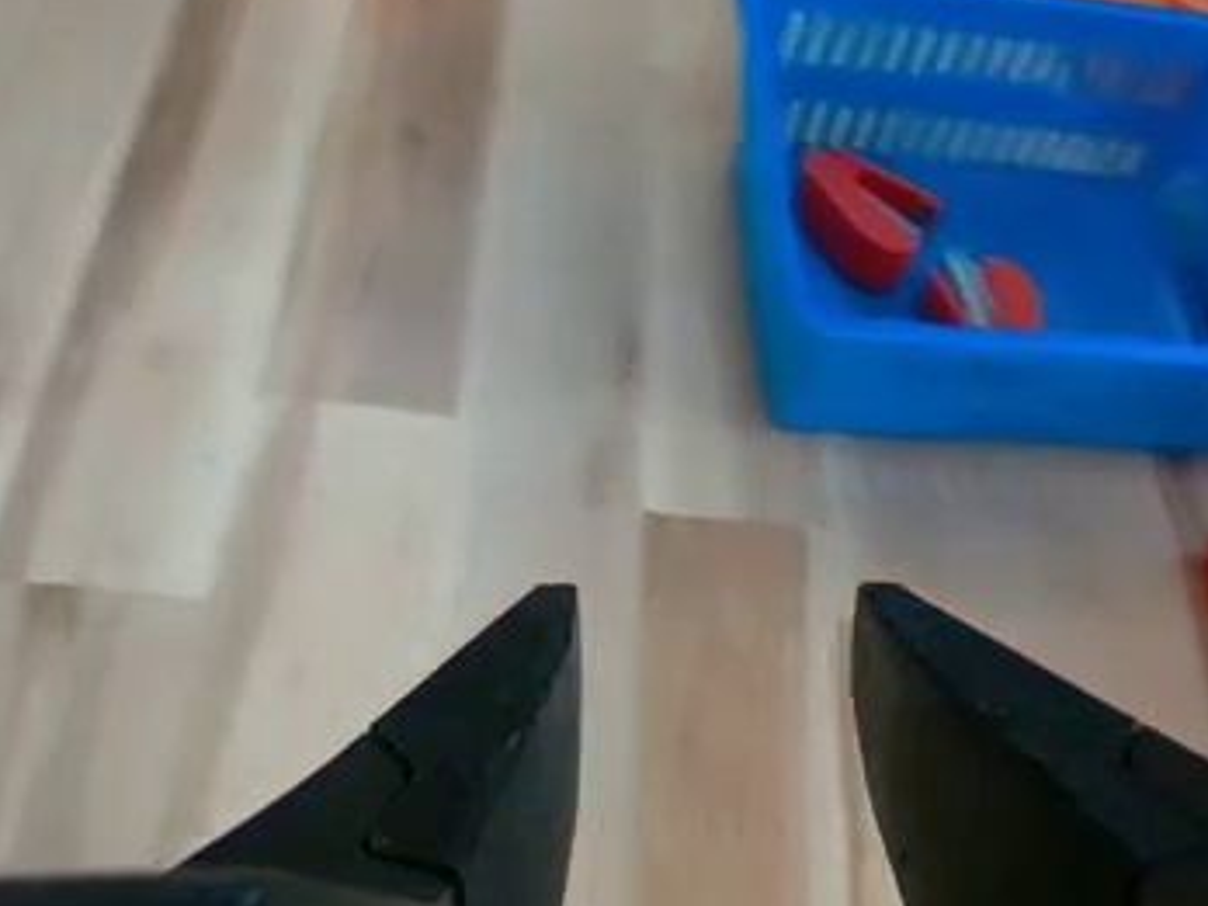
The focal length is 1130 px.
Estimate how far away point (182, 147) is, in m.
0.283
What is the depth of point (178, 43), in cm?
30.1
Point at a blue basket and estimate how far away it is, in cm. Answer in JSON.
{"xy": [1116, 137], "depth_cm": 31.8}
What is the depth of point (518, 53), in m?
0.323
